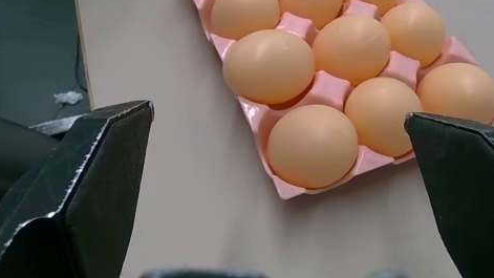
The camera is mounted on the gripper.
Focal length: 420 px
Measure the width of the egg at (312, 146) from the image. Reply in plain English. To fit around the egg at (312, 146), the fingers should spread 4.3 cm.
